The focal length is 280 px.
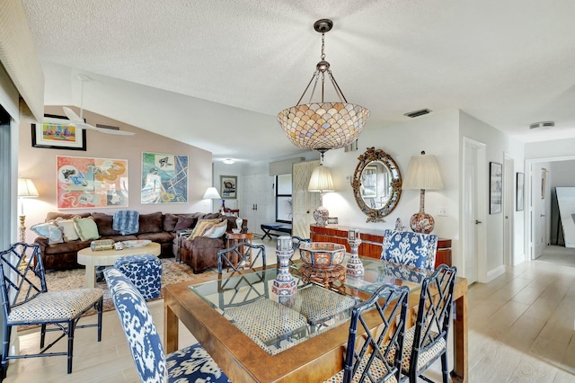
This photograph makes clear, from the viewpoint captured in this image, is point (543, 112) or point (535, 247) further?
point (535, 247)

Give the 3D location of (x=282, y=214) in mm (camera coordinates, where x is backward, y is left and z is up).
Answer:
(-7984, 142, -661)

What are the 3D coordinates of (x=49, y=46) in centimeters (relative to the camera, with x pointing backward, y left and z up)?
(-201, 173, 106)

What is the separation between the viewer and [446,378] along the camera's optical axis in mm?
1487

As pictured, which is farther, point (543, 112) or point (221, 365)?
point (543, 112)

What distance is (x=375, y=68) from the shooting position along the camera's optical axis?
235 centimetres

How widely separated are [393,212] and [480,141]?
4.99ft

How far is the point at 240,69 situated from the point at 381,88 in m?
1.40

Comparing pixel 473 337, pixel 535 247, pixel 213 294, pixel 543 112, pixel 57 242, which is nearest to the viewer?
pixel 213 294

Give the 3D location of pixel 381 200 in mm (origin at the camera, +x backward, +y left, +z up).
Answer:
(-4070, -1380, -139)

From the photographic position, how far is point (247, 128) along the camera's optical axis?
5273 millimetres

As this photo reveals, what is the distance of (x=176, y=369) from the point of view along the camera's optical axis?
127cm

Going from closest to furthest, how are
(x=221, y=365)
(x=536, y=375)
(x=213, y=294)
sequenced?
(x=221, y=365) < (x=213, y=294) < (x=536, y=375)

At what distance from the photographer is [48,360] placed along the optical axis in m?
2.08

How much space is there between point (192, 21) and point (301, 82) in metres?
1.16

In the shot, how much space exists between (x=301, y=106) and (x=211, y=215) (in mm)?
4379

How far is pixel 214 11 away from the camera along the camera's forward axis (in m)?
1.62

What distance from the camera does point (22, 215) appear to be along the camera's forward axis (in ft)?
15.4

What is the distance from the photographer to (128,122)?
583 centimetres

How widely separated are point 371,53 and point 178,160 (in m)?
5.52

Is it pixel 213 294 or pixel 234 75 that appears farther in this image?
pixel 234 75

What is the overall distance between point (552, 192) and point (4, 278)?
990cm

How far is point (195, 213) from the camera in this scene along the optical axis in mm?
6395
